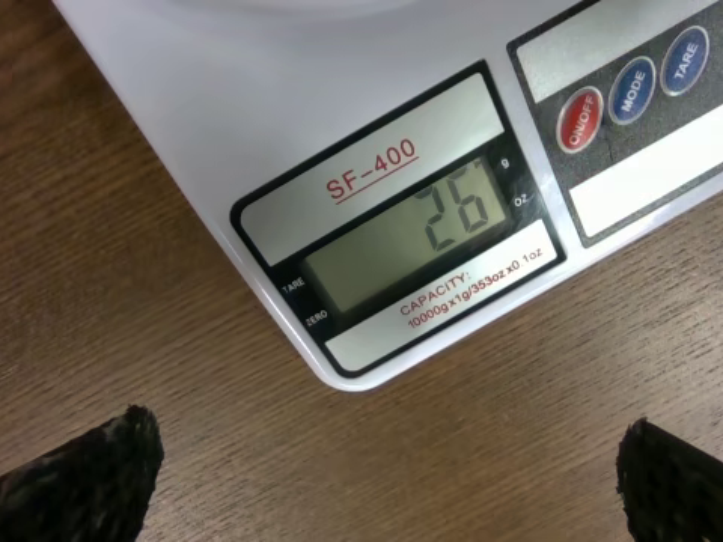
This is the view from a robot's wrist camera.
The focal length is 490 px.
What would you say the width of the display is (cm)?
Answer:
It's about 1.7 cm across.
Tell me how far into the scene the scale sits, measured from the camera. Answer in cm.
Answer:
Somewhere near 11.4 cm.
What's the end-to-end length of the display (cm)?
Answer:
Maybe 4.9 cm.
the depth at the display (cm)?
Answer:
The camera is 12.1 cm from the display.
